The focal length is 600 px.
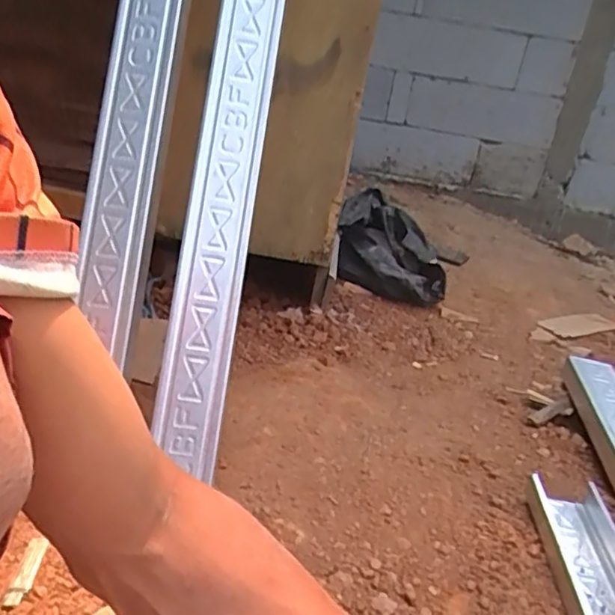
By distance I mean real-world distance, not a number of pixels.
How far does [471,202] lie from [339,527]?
74.51 inches

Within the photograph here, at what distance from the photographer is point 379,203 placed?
137.5 cm

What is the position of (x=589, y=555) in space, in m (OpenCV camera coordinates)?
(0.311, 0.273, 0.656)

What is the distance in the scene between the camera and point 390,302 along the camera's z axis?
4.220 feet

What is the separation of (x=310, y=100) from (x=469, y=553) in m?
0.724

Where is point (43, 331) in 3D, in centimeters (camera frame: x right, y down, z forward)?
(-10.1, 0.9, 22.8)

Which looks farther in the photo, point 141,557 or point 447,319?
point 447,319

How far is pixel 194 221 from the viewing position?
0.680 m

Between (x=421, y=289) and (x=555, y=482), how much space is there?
0.583 meters

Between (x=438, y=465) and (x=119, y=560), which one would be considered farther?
(x=438, y=465)

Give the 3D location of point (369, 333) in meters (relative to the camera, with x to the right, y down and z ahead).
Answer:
(0.119, 0.049, 1.136)

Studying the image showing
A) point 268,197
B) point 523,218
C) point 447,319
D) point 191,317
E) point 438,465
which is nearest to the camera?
point 191,317

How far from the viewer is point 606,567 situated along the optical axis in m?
0.642

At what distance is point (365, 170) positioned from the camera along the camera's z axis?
241.2 cm

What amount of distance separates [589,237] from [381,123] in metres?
0.886

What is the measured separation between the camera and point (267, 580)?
316mm

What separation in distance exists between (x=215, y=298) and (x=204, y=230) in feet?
0.263

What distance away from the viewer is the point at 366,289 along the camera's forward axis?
1.302m

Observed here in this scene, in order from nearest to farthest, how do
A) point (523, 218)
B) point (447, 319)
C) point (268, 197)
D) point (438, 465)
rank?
point (438, 465), point (268, 197), point (447, 319), point (523, 218)

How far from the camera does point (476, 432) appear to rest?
861 mm

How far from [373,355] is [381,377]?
2.83 inches

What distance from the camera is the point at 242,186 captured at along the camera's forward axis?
677mm

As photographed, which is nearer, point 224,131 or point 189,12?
point 224,131
